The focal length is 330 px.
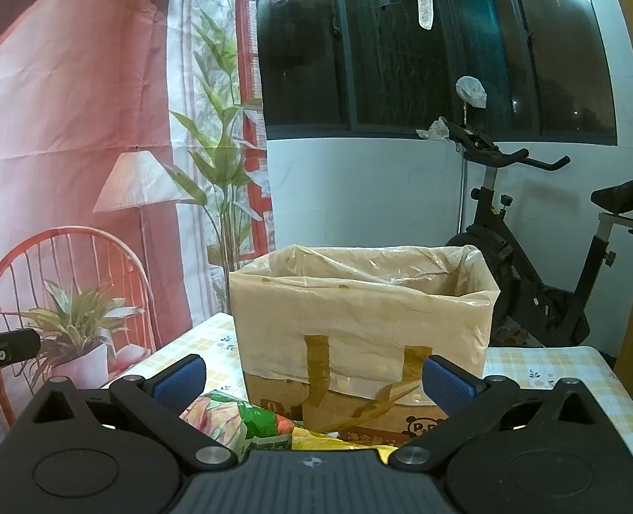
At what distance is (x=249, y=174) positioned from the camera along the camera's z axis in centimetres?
96.9

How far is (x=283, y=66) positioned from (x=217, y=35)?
725 millimetres

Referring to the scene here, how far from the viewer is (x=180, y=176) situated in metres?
0.75

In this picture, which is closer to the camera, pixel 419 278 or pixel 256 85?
pixel 419 278

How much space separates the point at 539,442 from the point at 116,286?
719 mm

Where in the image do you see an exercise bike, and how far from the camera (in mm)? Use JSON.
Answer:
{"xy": [517, 259], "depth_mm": 1222}

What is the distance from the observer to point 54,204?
470 mm

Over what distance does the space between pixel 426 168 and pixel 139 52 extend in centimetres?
142.6

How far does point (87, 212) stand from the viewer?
0.54 metres

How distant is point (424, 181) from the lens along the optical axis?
5.408 ft

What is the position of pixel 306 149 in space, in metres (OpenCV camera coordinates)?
(-0.040, -0.452, 1.381)

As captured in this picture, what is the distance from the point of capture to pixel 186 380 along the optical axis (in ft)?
0.36

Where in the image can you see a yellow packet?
(334, 444)

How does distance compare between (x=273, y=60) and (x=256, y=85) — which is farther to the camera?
(x=273, y=60)

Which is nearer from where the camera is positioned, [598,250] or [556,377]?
[556,377]

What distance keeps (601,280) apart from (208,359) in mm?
1429

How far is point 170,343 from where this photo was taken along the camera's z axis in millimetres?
697

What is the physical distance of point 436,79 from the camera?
5.643 feet

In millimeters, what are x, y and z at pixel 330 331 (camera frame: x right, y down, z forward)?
(15, 79, 353)
